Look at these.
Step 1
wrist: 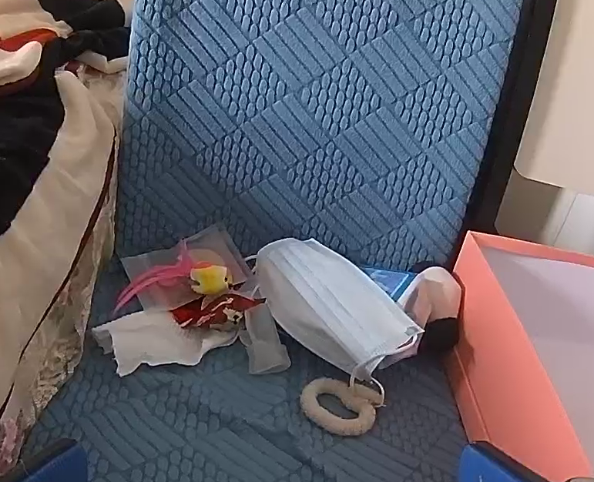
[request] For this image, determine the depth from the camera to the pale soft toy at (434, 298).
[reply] 53.0 cm
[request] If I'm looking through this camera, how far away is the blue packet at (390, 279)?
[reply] 51.5 cm
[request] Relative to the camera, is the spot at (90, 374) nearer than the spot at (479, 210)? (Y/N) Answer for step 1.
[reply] Y
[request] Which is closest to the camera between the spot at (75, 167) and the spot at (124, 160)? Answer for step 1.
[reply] the spot at (75, 167)
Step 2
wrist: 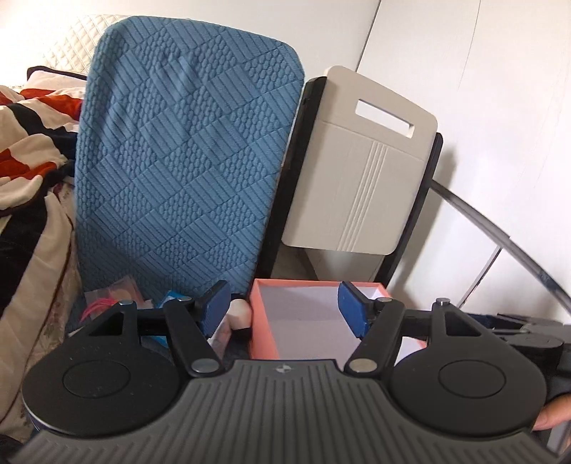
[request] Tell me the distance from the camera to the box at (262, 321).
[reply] 41.2 cm
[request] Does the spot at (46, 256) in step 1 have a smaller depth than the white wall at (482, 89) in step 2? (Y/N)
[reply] Y
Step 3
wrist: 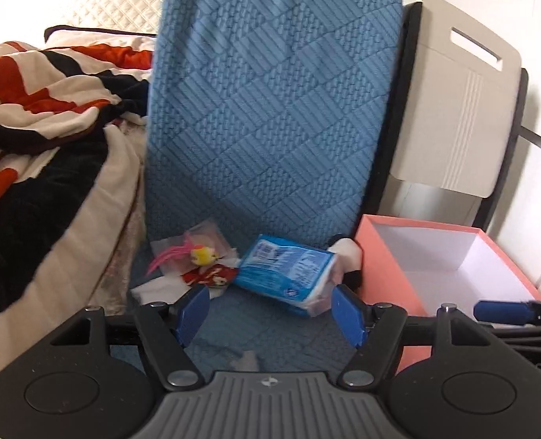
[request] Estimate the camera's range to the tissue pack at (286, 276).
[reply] 39.8 cm
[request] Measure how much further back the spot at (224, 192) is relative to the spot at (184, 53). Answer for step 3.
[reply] 10.7 cm
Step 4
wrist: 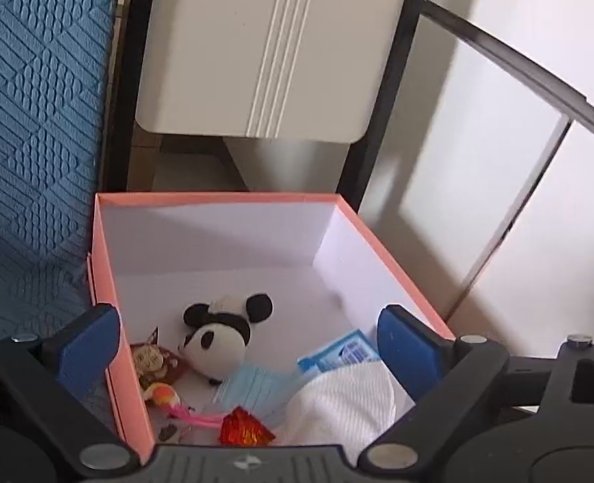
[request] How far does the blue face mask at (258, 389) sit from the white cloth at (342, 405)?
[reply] 10.2 cm
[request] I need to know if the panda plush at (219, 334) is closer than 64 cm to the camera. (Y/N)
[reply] Y
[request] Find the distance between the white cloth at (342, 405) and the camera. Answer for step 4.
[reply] 41.9 cm
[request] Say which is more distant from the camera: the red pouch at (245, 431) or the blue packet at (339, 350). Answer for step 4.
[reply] the blue packet
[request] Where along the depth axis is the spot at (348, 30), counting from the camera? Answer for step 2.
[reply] 106.1 cm
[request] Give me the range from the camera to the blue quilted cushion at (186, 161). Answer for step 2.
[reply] 39.4 cm
